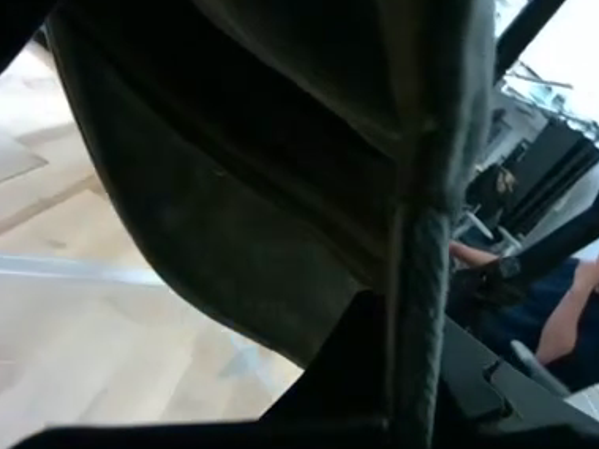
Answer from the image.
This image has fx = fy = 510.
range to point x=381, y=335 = 8.3 cm
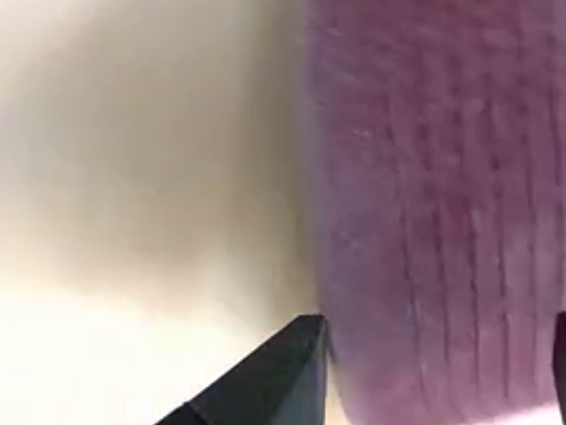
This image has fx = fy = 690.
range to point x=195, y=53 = 12.4 cm
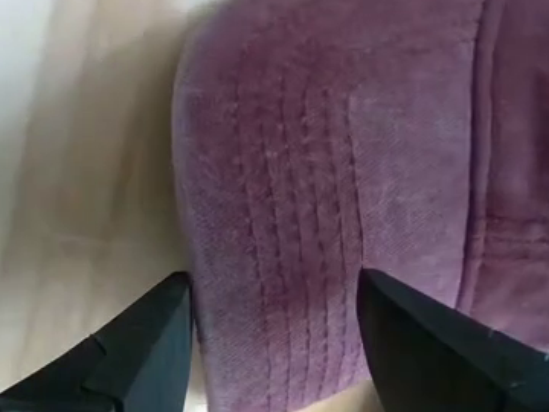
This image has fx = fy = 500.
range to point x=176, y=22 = 11.3 cm
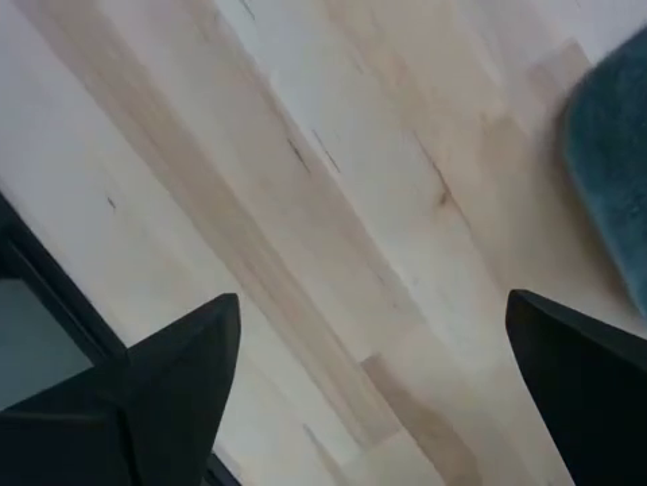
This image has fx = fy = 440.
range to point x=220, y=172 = 21.6 cm
